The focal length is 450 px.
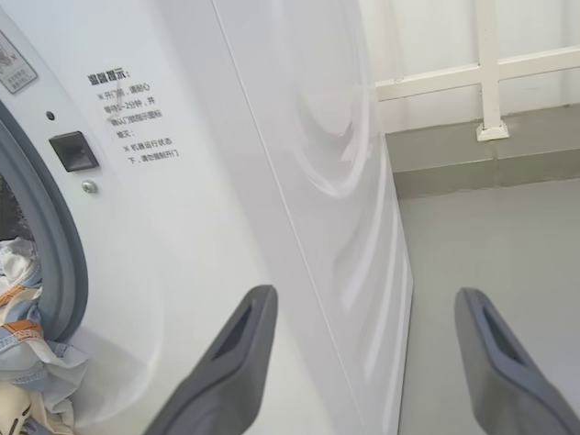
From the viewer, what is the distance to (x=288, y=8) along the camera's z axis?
0.324 m

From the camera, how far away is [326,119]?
385 mm

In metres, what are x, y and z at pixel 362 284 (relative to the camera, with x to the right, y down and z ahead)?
(0.073, 0.068, 0.451)

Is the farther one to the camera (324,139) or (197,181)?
(324,139)

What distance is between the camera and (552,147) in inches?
34.98

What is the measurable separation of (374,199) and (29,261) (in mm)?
350

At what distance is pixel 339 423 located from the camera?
13.57 inches

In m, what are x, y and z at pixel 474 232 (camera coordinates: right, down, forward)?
(0.365, 0.030, 0.858)

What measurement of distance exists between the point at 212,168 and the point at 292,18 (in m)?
0.158

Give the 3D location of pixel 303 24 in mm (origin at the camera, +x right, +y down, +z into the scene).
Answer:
(11, -149, 351)

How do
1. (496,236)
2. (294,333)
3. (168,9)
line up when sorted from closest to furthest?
(168,9), (294,333), (496,236)

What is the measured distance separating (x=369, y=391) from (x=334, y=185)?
211 mm

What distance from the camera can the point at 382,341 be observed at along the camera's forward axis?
508 millimetres

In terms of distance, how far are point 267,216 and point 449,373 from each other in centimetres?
45.2

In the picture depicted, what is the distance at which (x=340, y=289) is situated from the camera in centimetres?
38.0

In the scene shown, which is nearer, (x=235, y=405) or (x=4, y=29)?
(x=235, y=405)

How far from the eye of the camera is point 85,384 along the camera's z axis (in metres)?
0.400

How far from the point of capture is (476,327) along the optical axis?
0.279 ft

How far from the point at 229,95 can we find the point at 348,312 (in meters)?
0.231

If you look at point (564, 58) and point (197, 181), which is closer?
point (197, 181)

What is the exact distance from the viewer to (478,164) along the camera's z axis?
3.070ft

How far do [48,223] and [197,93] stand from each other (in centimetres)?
15.6

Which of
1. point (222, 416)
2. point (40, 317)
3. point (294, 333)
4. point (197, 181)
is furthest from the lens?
point (40, 317)
